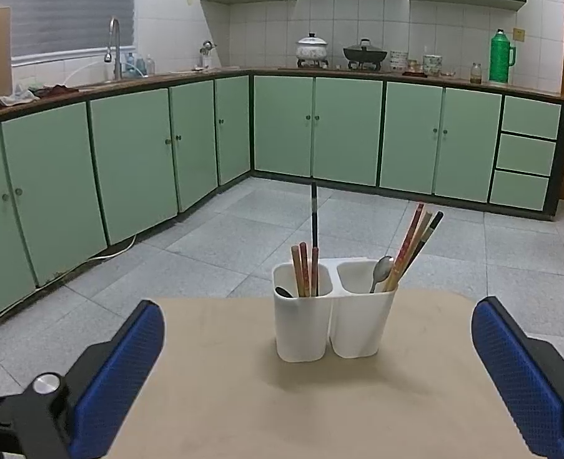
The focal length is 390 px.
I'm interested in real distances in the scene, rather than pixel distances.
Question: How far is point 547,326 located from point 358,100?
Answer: 1.68 m

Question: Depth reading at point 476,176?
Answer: 2.09 m

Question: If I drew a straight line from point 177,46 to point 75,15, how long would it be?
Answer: 0.90 m

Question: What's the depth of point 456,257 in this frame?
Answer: 1.69 m

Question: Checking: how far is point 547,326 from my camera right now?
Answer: 1.17 m

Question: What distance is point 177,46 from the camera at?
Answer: 2.45 m

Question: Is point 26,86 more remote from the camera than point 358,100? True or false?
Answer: False

